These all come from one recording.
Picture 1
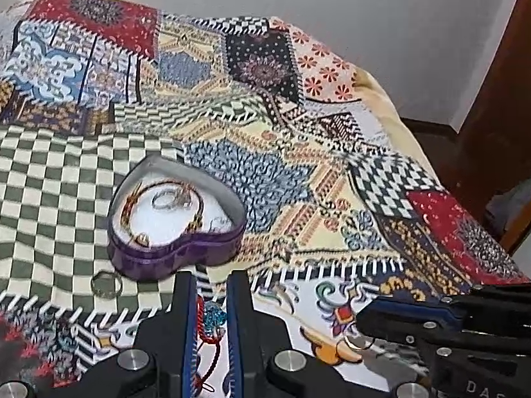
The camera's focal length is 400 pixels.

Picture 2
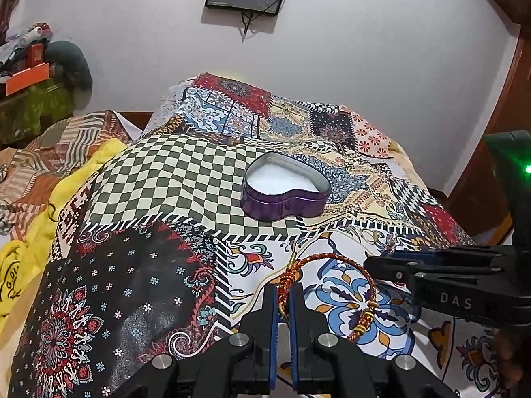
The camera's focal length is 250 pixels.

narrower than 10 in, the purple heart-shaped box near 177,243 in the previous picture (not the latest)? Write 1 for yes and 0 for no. 1
